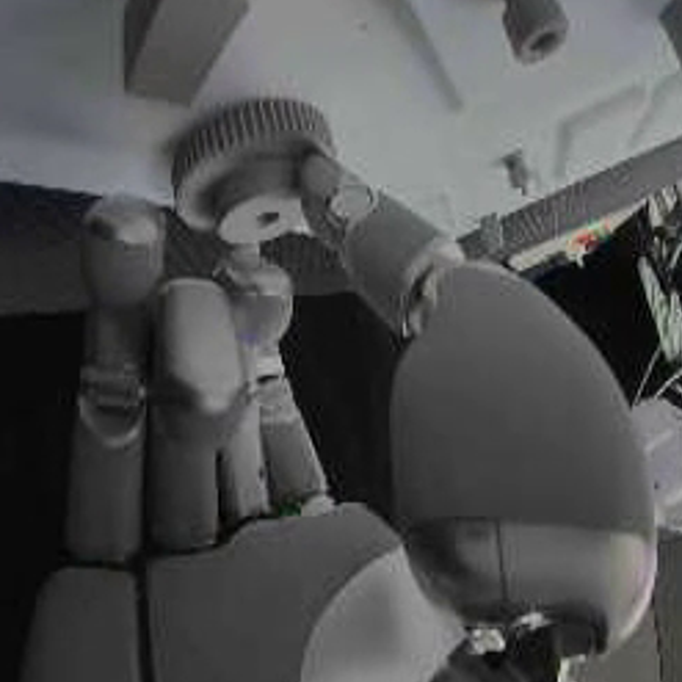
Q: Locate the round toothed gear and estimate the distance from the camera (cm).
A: (255, 167), 11 cm
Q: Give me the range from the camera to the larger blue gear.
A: I can't spot any larger blue gear.
